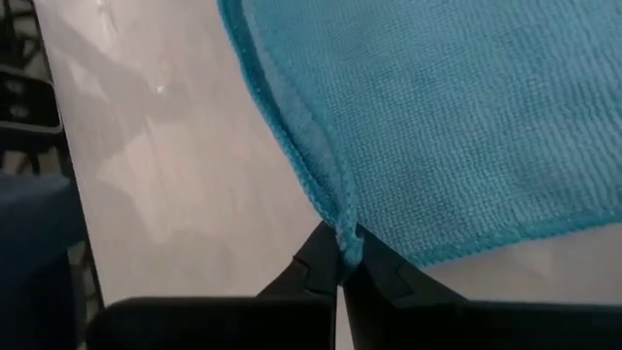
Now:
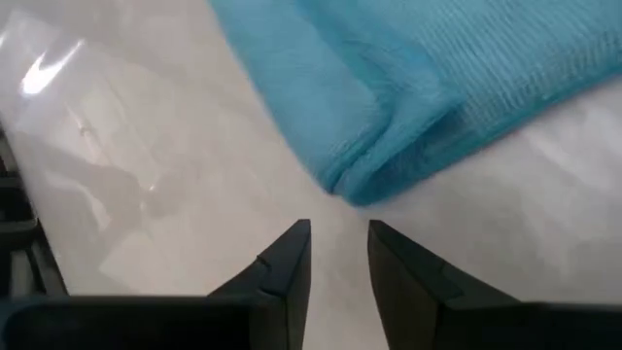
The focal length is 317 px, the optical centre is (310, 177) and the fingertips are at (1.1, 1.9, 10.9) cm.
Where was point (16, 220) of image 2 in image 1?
[46, 125]
